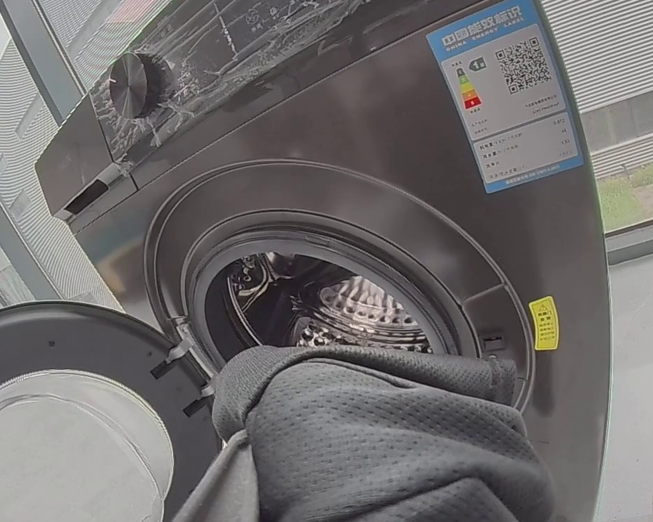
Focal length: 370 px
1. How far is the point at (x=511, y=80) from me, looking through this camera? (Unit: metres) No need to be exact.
0.20
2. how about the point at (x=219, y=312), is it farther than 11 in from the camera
Yes.
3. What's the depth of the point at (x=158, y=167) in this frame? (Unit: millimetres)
323
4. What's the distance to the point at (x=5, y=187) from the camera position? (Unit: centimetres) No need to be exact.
181
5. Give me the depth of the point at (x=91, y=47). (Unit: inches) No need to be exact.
44
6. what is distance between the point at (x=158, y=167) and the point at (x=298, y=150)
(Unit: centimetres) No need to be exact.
15
